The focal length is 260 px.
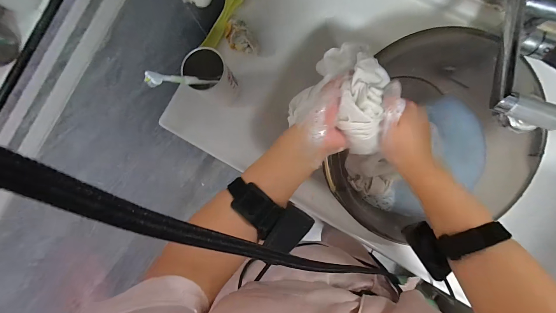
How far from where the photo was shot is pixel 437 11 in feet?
1.66

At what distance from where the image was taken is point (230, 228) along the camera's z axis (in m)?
0.31

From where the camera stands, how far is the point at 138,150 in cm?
81.2

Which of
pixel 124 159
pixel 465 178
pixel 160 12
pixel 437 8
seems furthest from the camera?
pixel 124 159

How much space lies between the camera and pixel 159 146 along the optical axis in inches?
35.91

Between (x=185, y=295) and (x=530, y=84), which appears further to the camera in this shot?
(x=530, y=84)

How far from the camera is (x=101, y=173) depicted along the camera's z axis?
0.73 m

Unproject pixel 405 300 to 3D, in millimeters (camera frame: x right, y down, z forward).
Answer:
(143, 161, 289)

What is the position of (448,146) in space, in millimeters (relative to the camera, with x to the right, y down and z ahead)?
(372, -23, 565)

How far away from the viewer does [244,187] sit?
29.5cm

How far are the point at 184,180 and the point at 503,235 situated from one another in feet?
3.51

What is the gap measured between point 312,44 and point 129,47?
1.392ft

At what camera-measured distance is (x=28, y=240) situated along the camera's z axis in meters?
0.66

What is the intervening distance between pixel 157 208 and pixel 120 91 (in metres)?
0.47

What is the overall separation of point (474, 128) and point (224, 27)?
56.4 centimetres

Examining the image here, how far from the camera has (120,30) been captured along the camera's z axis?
1.834ft

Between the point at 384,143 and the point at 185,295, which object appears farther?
the point at 384,143

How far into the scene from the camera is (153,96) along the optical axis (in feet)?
2.52

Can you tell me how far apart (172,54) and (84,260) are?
31.18 inches

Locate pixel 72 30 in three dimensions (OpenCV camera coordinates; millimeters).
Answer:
(-372, -229, 469)

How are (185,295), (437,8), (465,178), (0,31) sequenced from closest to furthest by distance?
(185,295) → (0,31) → (437,8) → (465,178)

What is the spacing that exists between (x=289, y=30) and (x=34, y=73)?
18.92 inches
